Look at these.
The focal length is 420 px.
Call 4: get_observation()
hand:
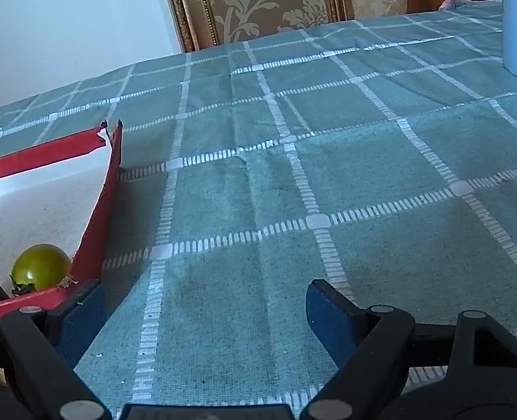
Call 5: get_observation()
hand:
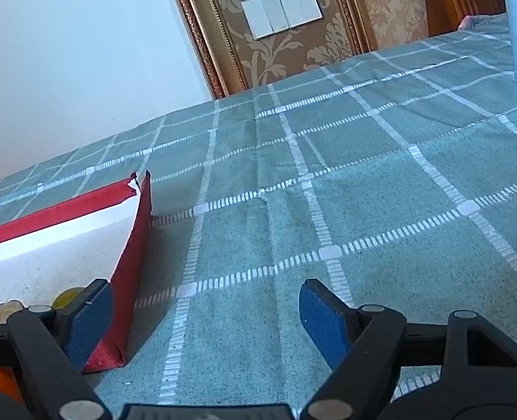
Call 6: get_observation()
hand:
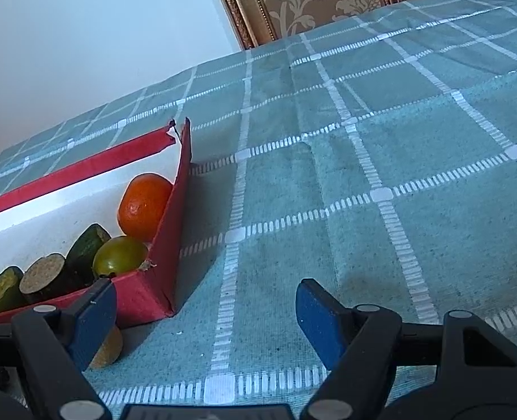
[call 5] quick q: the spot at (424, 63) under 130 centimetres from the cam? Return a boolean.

true

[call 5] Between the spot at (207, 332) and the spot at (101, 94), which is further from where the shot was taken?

spot at (101, 94)

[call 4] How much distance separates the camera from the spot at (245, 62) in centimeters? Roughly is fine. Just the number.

52

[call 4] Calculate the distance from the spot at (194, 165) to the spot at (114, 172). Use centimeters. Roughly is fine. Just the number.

7

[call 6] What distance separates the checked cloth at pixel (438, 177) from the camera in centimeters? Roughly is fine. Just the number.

23

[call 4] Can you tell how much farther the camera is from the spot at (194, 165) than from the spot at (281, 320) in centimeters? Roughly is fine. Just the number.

13

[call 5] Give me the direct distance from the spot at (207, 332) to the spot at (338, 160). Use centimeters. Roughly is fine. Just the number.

20

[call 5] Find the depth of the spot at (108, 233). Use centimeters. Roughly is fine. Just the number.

35

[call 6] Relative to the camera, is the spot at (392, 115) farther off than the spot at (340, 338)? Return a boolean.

true

